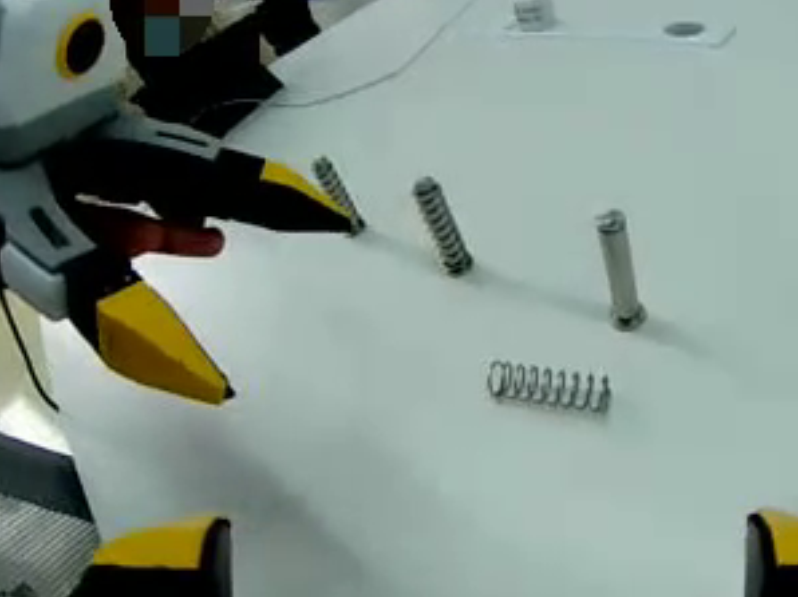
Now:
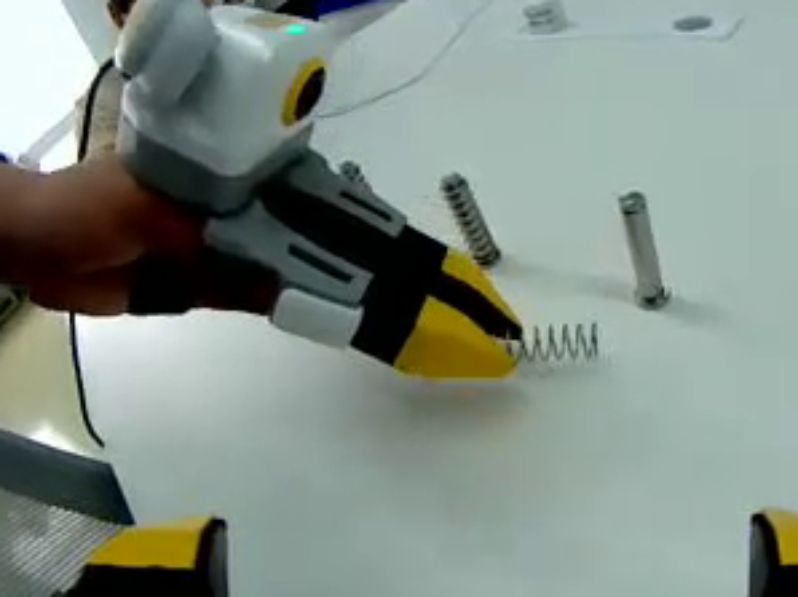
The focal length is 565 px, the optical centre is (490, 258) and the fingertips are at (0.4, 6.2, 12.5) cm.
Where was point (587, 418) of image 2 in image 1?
[560, 442]
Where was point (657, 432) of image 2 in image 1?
[631, 459]
